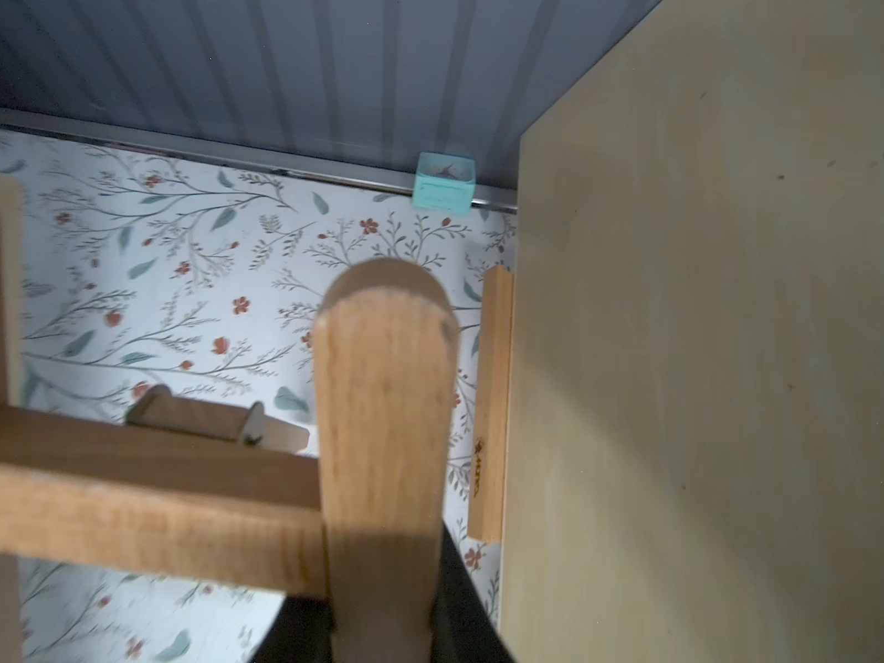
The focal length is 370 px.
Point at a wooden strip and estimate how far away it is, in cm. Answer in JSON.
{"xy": [496, 309], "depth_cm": 29.9}
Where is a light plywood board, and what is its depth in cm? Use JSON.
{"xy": [717, 341], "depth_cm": 16.3}
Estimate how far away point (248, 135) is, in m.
0.417
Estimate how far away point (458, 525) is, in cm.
29.5
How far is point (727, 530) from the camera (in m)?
0.150
